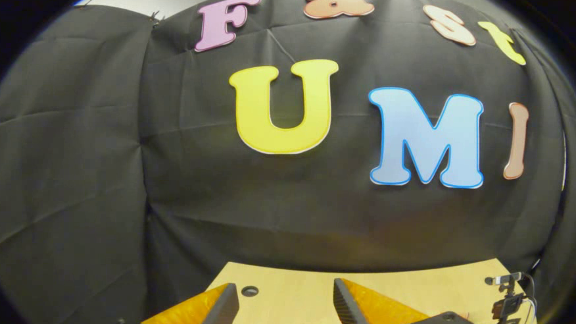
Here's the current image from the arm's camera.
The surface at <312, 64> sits 59.9 centimeters from the camera.
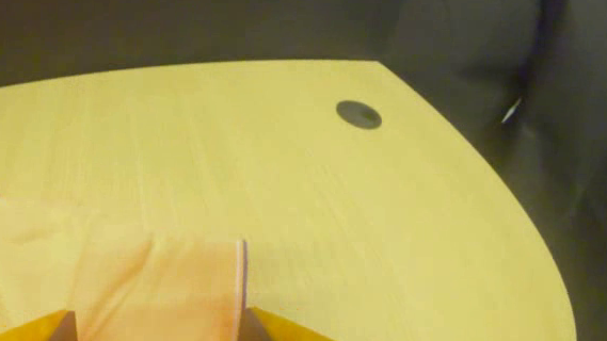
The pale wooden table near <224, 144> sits 30.6 centimeters from the camera.
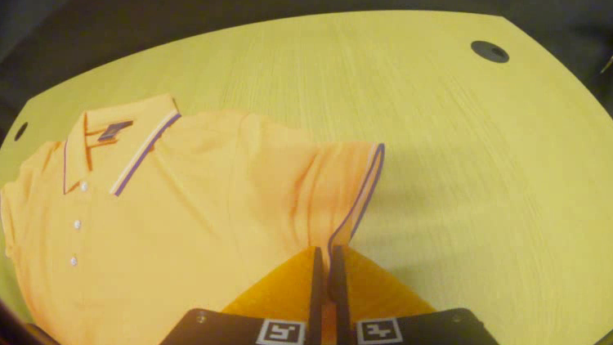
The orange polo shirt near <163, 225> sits 16.8 centimeters from the camera.
